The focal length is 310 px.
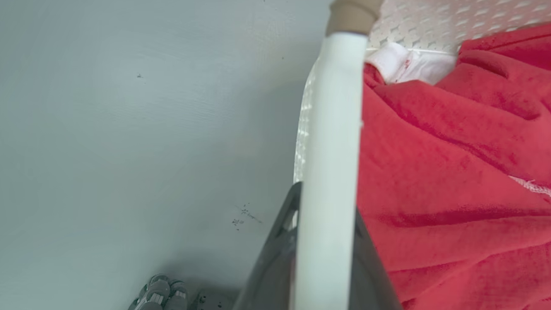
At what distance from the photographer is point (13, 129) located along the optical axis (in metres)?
0.34

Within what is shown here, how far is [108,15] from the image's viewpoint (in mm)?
333

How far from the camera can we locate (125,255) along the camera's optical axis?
15.35 inches

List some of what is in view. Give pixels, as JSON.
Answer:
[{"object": "red cloth", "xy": [479, 193]}]

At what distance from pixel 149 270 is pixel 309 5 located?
37.6 cm

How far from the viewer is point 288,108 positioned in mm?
381

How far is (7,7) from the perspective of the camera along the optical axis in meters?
0.32

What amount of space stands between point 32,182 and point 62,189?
0.096ft

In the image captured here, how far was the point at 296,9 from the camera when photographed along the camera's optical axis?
359 mm

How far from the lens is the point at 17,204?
0.36 m

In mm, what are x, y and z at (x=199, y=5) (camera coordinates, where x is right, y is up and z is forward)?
(-78, 156, 344)

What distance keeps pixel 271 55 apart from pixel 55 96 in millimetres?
227

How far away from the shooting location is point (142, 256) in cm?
39.3

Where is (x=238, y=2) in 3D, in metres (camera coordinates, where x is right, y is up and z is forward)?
(-0.038, 0.164, 0.349)

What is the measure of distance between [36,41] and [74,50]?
0.03 meters
